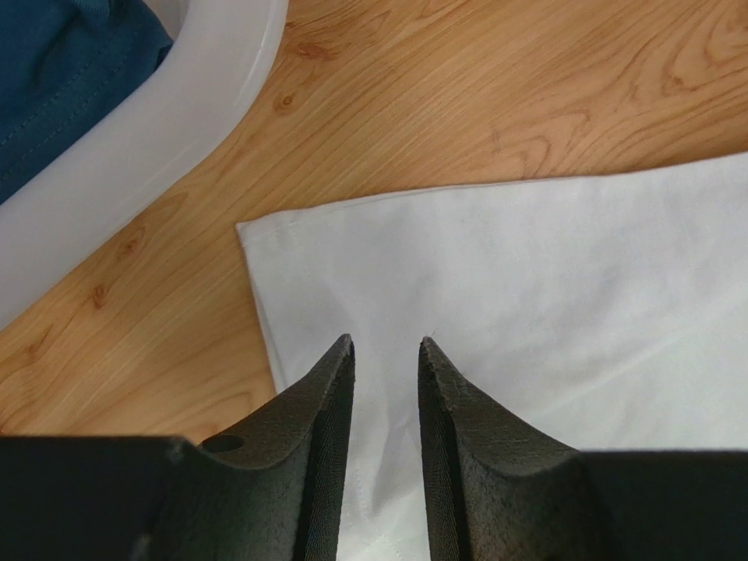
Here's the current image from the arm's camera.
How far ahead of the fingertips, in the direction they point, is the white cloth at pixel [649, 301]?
49 mm
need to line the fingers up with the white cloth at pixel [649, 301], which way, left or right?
right
